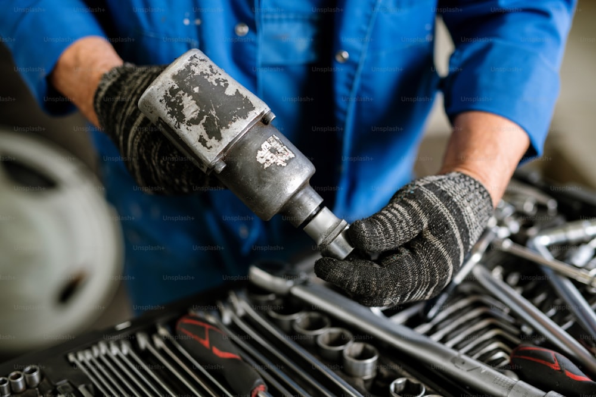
Of the spot at (286, 81) and the gray knit work glove seen at (412, 241), the one sitting further away is the spot at (286, 81).
Seen from the camera, the impact wrench seen at (240, 146) lies at a depth of 656 mm.
The direct distance between the impact wrench seen at (240, 146) and the gray knit work glove seen at (412, 241) works out to 176 mm.
The front-to-back separation from the spot at (317, 331) back to the spot at (280, 85) is 165 mm.
